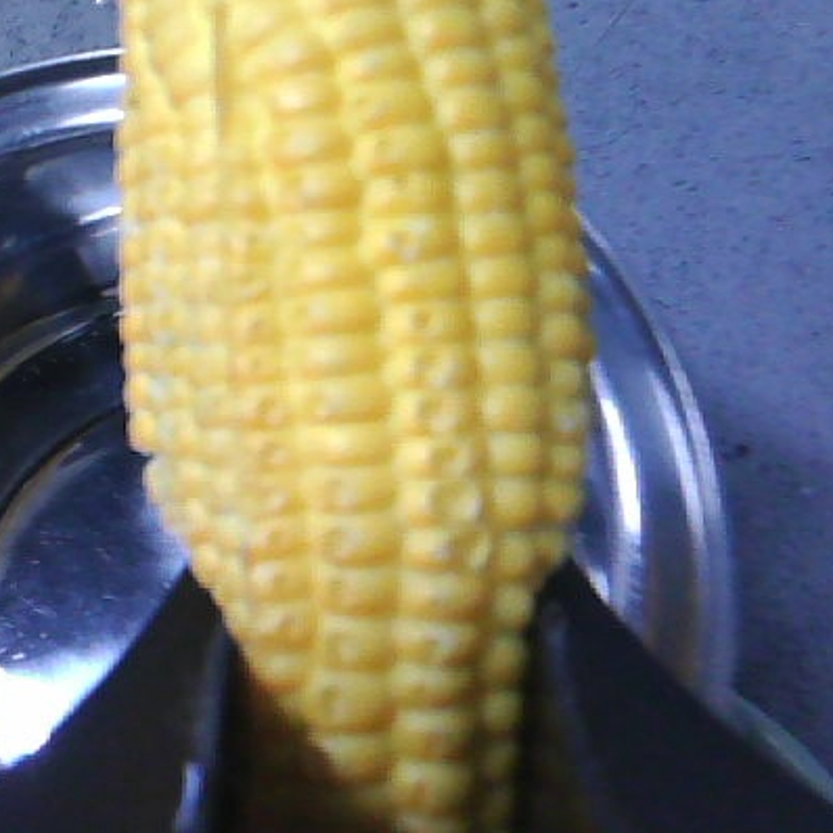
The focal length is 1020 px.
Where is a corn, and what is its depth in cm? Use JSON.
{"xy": [352, 325], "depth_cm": 8.1}
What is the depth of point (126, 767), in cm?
6.6
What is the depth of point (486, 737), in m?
0.08
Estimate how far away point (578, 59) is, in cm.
44.4
